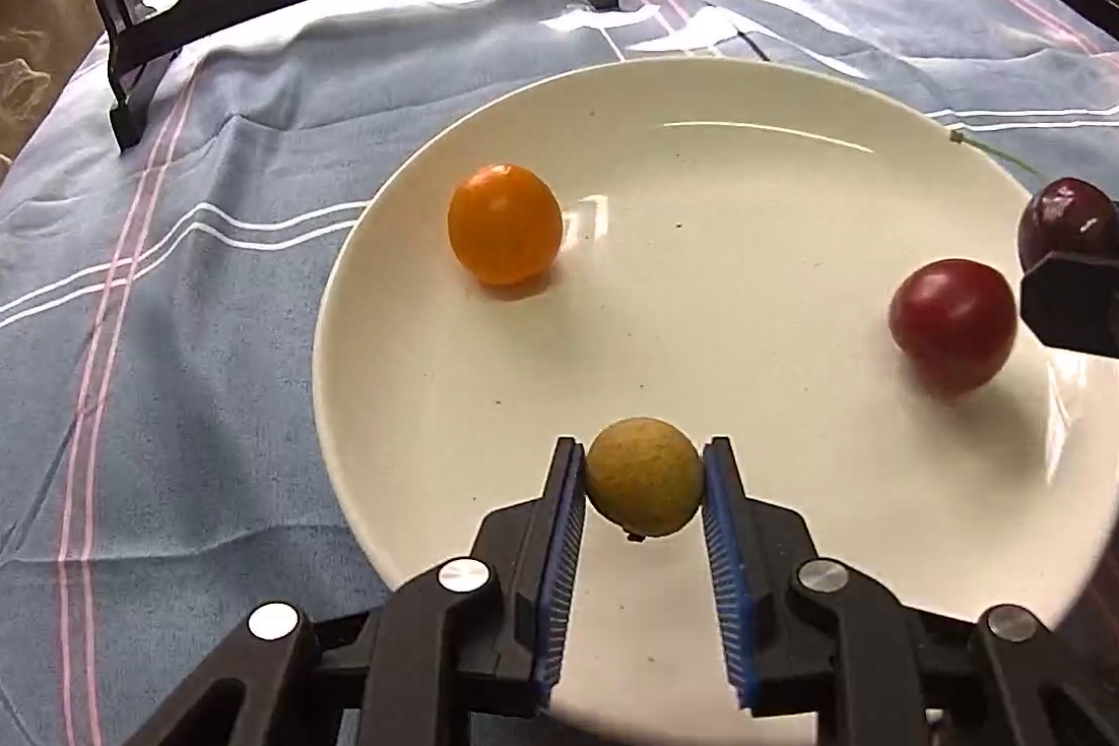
How wide is the small orange fruit seen at column 505, row 224 from the gripper's point of view? Approximately 39 millimetres.
Which one is more in the foreground, the small yellow-green fruit seen at column 643, row 490 or the small orange fruit seen at column 505, row 224? The small yellow-green fruit.
ok so the dark red plum and the dark cherry, which one is further away from the camera in this shot The dark red plum.
How far is the small yellow-green fruit seen at column 643, row 490 away from the small orange fruit seen at column 505, row 224? Approximately 113 millimetres.
The dark cherry seen at column 1064, row 222 to the dark red plum seen at column 952, row 325, how far? Approximately 68 millimetres.
